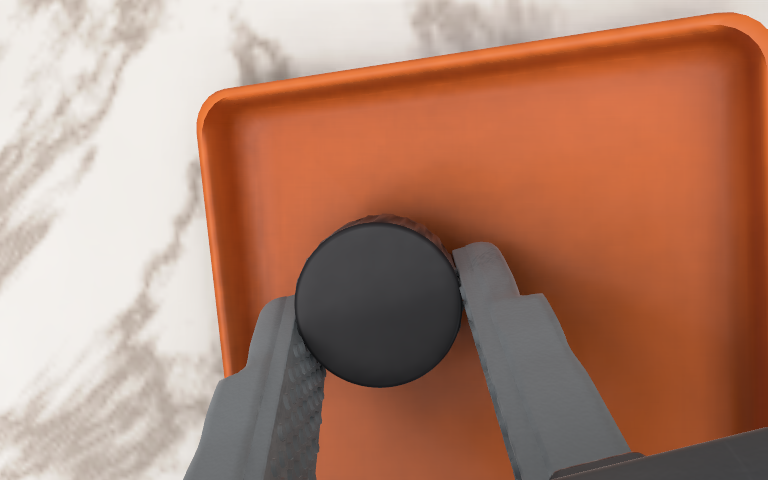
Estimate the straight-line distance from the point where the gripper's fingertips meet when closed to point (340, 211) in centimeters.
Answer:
3.0

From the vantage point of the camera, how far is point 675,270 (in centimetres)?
13.9

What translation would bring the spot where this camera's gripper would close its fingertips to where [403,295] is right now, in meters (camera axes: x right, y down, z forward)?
(0.003, -0.004, -0.019)

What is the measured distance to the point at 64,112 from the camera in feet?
0.654

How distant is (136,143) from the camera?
191 mm

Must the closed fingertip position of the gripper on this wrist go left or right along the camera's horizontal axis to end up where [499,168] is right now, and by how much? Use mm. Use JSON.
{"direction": "right", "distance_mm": 27}

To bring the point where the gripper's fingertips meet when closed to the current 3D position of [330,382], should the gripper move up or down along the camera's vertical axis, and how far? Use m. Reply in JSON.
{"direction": "down", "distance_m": 0.024}

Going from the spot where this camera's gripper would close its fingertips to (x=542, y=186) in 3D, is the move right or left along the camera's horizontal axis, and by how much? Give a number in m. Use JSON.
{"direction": "right", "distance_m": 0.036}

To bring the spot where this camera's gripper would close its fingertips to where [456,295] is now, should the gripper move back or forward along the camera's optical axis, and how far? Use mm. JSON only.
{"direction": "back", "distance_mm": 20}

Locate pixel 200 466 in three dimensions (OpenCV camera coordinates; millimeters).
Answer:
(-29, 36, 100)

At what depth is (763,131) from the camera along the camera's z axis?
0.118 m

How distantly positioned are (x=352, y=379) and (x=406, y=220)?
38mm

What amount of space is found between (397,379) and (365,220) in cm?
3.5

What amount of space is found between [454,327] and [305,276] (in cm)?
3.3

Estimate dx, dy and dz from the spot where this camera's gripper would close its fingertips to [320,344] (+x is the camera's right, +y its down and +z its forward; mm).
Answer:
(-14, 7, -17)

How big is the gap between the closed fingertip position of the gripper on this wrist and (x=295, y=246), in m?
0.035

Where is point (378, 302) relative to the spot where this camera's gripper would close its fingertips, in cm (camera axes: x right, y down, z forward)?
(-0.2, -0.3, -1.9)

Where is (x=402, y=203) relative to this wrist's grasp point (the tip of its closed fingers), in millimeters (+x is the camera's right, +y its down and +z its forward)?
(4, -25, 8)

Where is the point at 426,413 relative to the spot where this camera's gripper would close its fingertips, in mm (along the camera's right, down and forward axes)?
(10, 30, 13)

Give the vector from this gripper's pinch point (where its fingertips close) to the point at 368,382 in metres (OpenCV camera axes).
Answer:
(-0.004, 0.015, -0.017)
